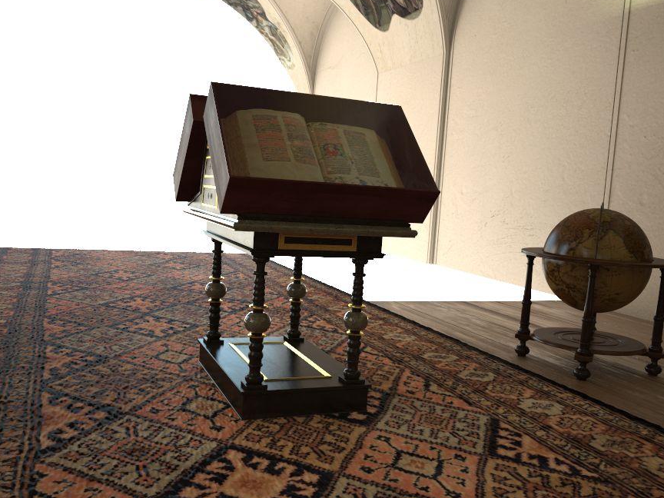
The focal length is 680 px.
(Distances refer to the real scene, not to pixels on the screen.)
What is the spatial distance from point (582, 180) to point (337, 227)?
705cm

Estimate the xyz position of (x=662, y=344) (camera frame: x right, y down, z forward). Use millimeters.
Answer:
(3482, 1009, 7065)

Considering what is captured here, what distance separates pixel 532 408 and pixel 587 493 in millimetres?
1302

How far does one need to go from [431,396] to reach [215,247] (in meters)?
1.89

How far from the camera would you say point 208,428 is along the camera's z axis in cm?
381

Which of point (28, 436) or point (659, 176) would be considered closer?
point (28, 436)

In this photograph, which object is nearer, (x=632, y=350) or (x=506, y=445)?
(x=506, y=445)

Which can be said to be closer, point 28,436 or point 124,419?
point 28,436

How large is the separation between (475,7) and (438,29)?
95 cm

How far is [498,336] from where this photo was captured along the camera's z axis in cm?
694

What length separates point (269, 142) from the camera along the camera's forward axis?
380 cm

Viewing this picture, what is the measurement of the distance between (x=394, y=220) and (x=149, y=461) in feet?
6.22

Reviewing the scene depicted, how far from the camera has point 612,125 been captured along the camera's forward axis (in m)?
9.37

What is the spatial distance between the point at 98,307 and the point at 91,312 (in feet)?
0.98

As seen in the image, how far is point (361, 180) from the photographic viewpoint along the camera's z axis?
3.83 meters

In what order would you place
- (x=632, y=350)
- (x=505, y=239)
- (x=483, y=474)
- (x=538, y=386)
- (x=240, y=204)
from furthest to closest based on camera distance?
(x=505, y=239) → (x=632, y=350) → (x=538, y=386) → (x=240, y=204) → (x=483, y=474)

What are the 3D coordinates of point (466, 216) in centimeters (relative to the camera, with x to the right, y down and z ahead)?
(253, -61, 1271)

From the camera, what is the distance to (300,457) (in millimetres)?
3475

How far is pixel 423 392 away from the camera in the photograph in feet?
15.6

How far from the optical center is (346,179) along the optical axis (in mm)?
3791

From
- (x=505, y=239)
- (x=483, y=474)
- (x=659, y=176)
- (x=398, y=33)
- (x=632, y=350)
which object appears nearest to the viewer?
(x=483, y=474)

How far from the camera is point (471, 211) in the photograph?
12.6m

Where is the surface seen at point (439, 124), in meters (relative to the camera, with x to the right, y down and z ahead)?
(2.15, -2.49, 13.55)
